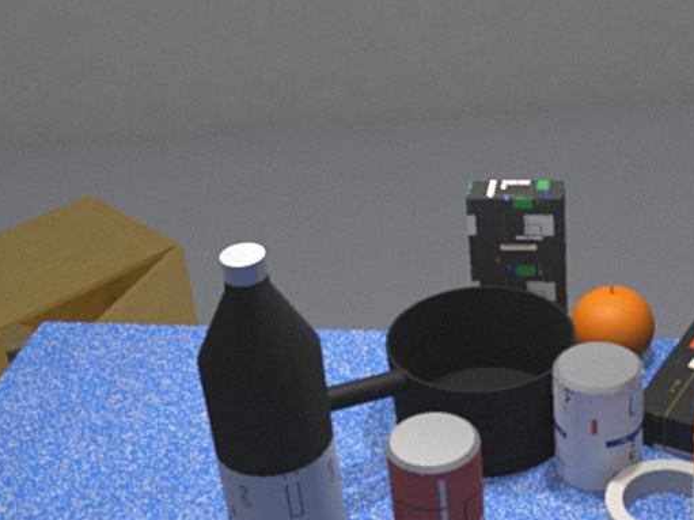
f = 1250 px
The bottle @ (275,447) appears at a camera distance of 34.3 inches.
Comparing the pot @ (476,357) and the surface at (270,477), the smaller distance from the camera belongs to the surface at (270,477).
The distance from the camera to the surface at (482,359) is 48.2 inches.
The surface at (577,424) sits 40.5 inches from the camera.
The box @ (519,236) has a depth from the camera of 46.5 inches.
